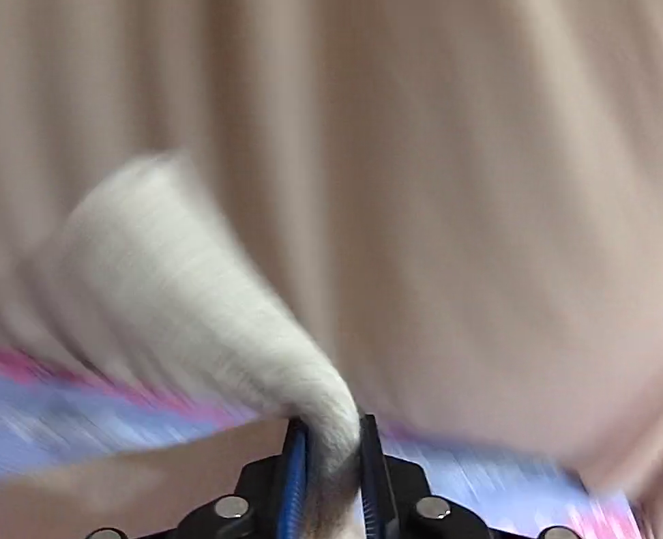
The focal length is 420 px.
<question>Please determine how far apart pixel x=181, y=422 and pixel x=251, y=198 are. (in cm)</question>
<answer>31.4 centimeters.</answer>
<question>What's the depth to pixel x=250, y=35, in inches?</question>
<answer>9.4 inches.</answer>
